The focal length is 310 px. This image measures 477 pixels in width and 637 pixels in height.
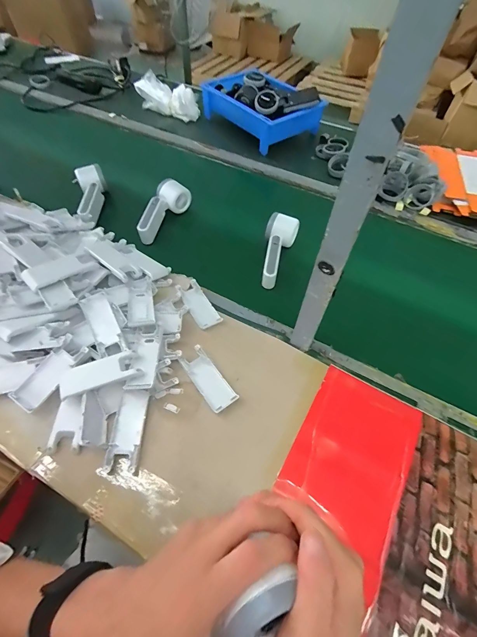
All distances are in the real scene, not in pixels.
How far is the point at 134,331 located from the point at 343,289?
1.631 ft

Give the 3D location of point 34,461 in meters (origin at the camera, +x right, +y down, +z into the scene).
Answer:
(-0.255, 0.179, 0.384)

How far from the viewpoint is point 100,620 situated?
0.652 feet

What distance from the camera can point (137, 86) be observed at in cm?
92.3

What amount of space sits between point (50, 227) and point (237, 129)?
64.8cm

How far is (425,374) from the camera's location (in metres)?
0.662

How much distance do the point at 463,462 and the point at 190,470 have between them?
350 mm

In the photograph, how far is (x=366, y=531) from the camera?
0.352 meters

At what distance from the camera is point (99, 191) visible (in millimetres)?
686

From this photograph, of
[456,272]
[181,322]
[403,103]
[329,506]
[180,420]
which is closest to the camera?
[403,103]

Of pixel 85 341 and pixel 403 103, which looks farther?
pixel 85 341

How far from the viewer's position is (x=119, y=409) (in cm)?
41.8

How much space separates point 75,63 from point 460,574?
5.721 feet

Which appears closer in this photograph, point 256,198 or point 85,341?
point 85,341

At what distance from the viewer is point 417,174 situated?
2.334 feet

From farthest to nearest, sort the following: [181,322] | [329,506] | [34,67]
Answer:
1. [34,67]
2. [181,322]
3. [329,506]

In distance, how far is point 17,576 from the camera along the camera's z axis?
0.890ft

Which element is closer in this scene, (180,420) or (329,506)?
(329,506)

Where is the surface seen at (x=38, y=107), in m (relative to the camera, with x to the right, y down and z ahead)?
(-0.664, -0.699, 1.019)

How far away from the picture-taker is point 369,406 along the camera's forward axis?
432mm

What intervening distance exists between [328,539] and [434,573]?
0.829ft

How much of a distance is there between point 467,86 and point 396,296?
2.245 metres

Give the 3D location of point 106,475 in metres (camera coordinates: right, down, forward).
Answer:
(-0.159, 0.189, 0.369)
